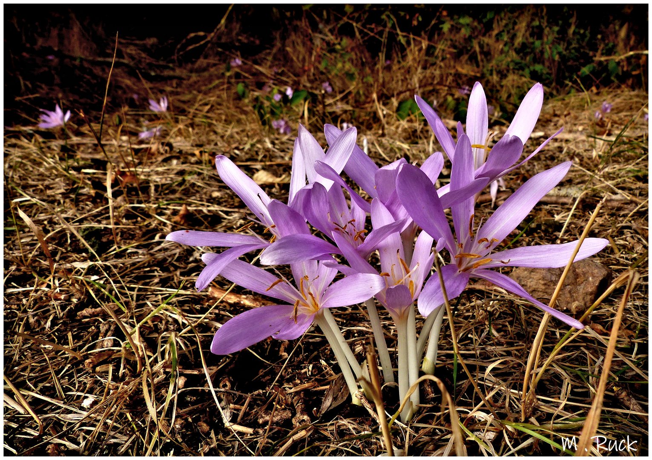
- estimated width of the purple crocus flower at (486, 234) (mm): 74
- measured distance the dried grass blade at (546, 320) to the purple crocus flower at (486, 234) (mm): 40
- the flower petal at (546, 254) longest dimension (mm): 48
